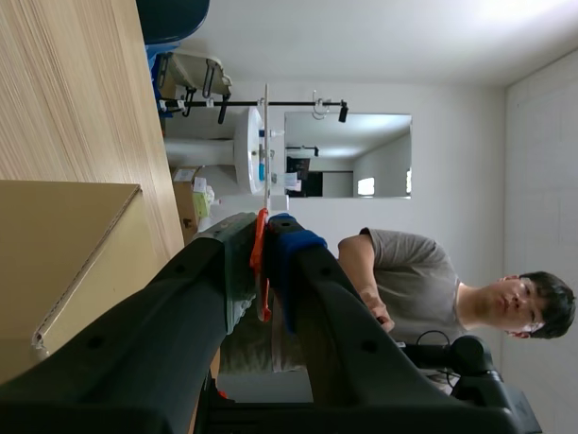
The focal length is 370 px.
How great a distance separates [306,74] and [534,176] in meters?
1.472

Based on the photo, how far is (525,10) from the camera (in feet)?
4.885

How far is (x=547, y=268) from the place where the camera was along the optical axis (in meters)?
1.994

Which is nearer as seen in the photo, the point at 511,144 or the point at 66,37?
the point at 66,37

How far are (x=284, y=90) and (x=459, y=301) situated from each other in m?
1.777

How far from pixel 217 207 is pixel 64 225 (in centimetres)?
219.9

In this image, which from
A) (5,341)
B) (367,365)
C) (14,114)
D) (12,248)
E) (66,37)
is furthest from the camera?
(66,37)

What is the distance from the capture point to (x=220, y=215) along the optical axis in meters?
2.334

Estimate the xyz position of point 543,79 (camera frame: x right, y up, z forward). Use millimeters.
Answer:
(1427, 769, 2004)

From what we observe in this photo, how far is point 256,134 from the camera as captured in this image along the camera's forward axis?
2.247 m

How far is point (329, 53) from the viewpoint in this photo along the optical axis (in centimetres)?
195.7

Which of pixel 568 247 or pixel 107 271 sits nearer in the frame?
pixel 107 271

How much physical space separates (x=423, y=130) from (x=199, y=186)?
4.776 feet

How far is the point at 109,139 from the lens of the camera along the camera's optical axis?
0.372m

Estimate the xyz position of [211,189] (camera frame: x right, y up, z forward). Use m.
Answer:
(-0.445, 0.157, 2.127)

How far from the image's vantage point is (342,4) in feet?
4.919

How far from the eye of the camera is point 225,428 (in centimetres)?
80.1

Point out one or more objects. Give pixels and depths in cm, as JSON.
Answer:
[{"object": "person", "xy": [405, 273], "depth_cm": 107.0}]
